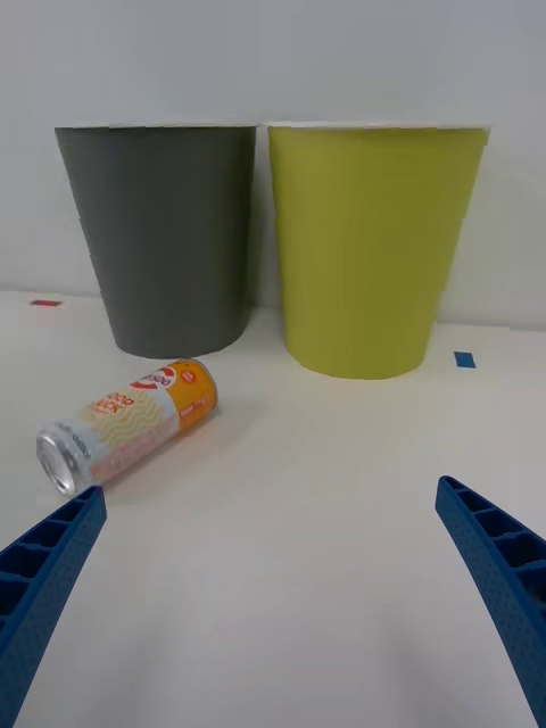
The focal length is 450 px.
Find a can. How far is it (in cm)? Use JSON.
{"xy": [101, 440], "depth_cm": 29.5}
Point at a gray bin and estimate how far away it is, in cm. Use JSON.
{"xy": [167, 236], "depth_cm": 42.5}
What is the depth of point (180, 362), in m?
0.38
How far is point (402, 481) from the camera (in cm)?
32.5
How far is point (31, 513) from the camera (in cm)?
29.5
